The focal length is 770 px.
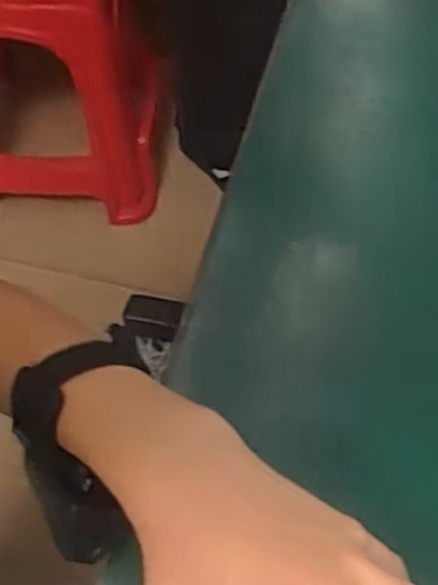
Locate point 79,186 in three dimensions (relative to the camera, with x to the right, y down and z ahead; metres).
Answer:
(-0.259, -0.198, 1.526)

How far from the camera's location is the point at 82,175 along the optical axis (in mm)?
1512

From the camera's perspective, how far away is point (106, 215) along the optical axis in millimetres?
1563

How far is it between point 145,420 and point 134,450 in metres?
0.015

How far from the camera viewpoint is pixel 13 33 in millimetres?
1282

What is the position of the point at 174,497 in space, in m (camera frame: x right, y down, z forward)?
(-0.016, 0.075, 0.280)

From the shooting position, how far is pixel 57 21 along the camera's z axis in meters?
1.231

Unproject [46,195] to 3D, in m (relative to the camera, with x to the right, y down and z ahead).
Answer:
(-0.333, -0.186, 1.581)

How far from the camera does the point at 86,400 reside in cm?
32.8

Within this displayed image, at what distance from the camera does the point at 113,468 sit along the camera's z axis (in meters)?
0.299

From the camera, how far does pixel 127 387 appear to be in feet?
1.087

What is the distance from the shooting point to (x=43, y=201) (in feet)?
5.218

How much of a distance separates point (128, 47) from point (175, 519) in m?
1.538

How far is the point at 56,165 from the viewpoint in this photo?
1508 millimetres

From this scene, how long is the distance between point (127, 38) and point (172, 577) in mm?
1547
